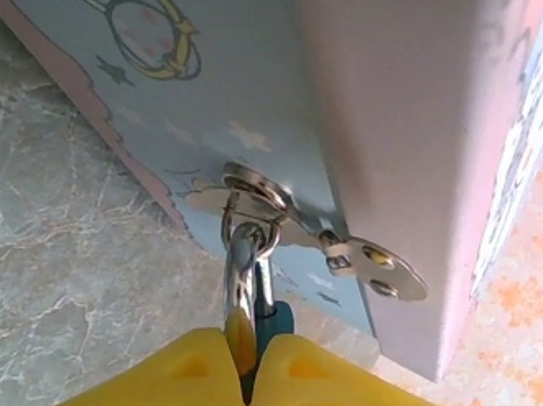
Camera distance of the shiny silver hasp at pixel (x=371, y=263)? 10.0 cm
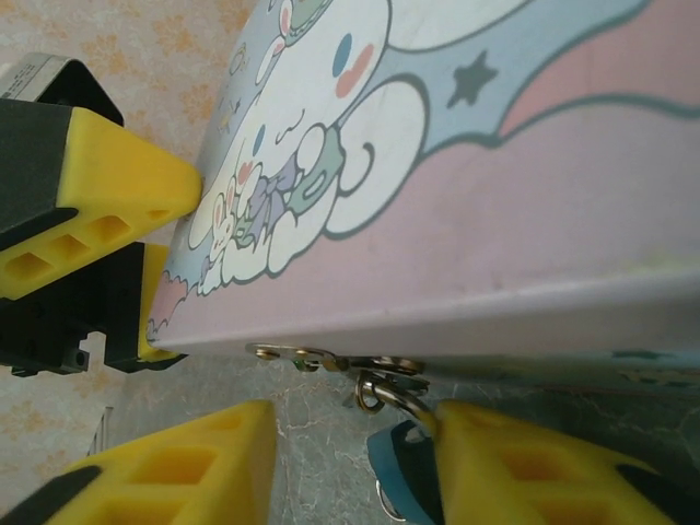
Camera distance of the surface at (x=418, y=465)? 10.3 cm
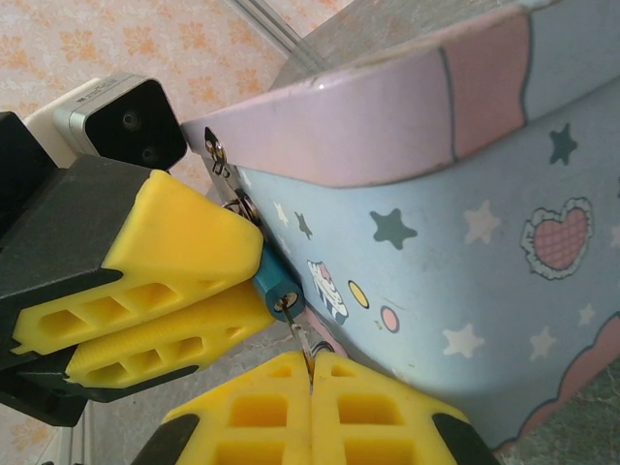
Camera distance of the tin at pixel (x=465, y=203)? 5.8 cm
